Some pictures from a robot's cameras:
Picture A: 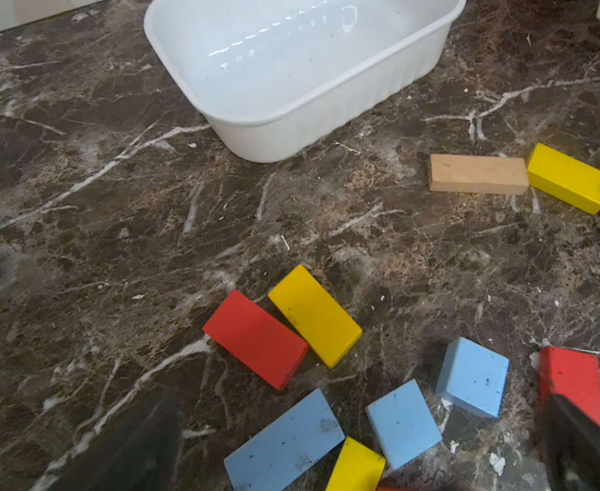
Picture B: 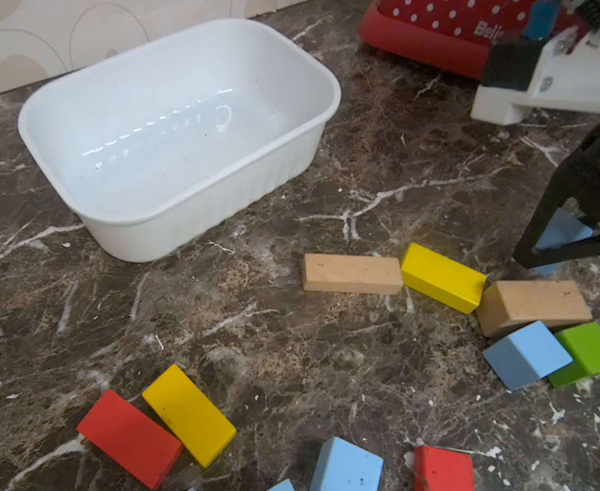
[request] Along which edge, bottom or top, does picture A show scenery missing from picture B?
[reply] bottom
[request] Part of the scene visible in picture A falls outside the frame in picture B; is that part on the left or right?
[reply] left
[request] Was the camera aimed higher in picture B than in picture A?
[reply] yes
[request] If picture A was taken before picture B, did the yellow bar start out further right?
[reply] yes
